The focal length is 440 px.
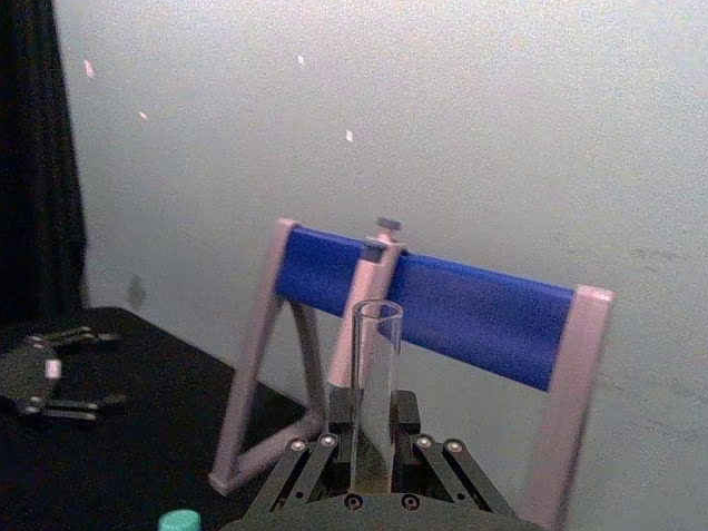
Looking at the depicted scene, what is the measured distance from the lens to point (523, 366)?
293 millimetres

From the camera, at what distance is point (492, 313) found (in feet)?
1.013

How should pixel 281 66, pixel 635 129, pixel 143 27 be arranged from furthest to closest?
pixel 143 27
pixel 281 66
pixel 635 129

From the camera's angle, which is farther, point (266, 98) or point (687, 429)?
point (266, 98)

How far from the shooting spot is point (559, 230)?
1.254ft

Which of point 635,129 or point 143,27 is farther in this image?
point 143,27

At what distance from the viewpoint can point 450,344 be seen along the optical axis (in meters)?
0.324

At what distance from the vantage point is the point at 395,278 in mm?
353

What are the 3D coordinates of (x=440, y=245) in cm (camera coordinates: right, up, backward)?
(8.9, 2.1, -45.5)

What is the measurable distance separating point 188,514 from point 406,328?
192 mm

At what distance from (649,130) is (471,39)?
17.1 cm

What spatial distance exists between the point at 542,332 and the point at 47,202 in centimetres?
96.1

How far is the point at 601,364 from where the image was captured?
378mm

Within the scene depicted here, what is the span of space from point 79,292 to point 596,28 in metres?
1.037

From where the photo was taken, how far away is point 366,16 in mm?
459

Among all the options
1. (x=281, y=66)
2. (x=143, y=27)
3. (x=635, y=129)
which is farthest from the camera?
(x=143, y=27)

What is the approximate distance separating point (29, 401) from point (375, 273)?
0.995 ft

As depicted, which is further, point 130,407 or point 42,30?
point 42,30

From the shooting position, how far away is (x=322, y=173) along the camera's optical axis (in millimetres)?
532

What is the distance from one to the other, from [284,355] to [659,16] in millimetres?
540

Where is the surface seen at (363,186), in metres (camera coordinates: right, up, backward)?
(0.011, 0.090, -0.499)

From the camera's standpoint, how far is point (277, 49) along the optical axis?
21.25 inches

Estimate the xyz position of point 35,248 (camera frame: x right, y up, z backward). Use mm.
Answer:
(-654, 34, -888)
